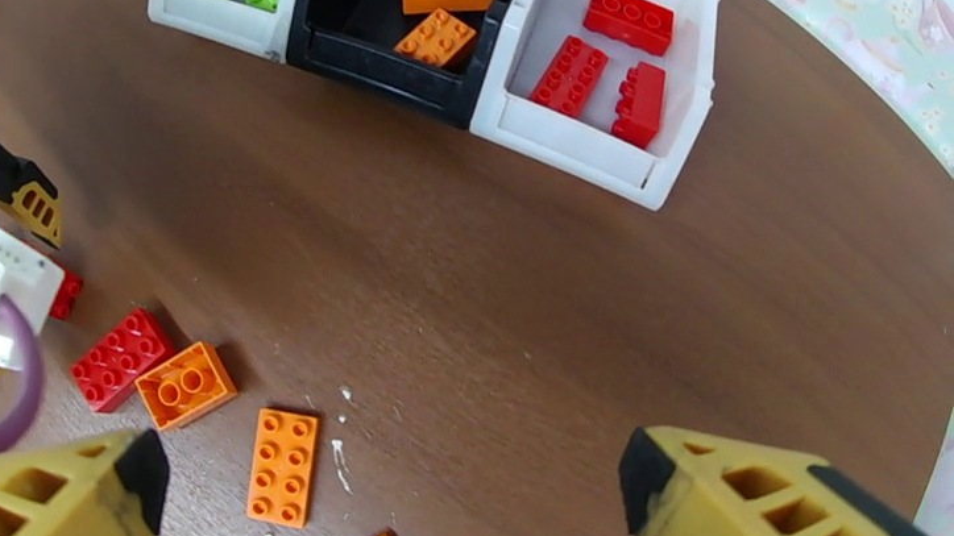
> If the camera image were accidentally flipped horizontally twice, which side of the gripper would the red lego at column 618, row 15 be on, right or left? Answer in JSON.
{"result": "right"}
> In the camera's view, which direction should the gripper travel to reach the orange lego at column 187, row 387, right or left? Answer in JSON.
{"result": "left"}
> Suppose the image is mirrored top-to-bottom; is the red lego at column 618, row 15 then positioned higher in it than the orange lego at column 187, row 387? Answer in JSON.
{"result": "no"}
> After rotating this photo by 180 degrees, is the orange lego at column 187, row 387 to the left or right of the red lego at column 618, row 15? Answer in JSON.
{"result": "right"}
